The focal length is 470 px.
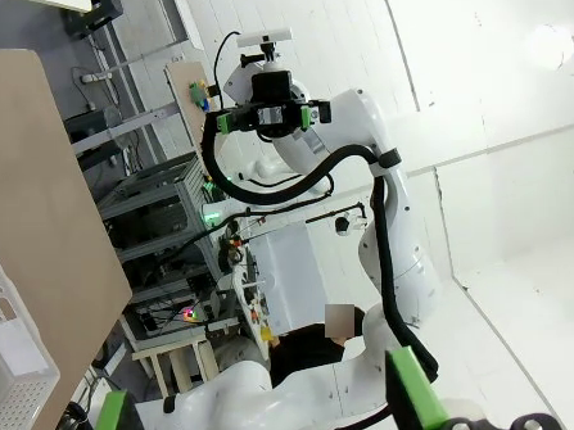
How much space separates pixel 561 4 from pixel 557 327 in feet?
8.646

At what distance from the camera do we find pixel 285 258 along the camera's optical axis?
2.306 meters

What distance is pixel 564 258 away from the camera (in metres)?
3.637

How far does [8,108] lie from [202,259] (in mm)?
1887

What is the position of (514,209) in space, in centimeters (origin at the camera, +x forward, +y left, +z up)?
(381.6, -202.2, 7.2)

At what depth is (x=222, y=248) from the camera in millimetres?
2421

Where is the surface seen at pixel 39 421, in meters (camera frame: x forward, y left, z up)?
(0.543, 0.345, -0.289)

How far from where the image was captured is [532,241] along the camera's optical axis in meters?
3.903

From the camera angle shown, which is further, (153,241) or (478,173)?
(478,173)

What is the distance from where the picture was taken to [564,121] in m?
3.546

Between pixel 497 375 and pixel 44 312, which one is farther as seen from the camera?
pixel 497 375

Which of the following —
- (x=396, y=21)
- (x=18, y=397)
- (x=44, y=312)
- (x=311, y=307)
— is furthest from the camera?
(x=396, y=21)

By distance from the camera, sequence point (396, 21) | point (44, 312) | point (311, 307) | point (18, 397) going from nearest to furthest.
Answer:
1. point (18, 397)
2. point (44, 312)
3. point (311, 307)
4. point (396, 21)

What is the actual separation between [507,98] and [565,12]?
1.007 metres

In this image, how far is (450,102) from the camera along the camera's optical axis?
11.570 ft

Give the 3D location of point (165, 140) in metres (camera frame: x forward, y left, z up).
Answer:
(3.554, 0.950, 0.597)

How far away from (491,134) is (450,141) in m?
0.373

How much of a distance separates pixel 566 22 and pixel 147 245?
3.770m

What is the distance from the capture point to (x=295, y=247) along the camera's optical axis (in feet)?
7.520

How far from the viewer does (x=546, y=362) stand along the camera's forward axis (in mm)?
2651

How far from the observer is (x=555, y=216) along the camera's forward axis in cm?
383.4

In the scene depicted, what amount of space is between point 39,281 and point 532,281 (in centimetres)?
379.0

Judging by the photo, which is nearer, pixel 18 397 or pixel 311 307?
pixel 18 397
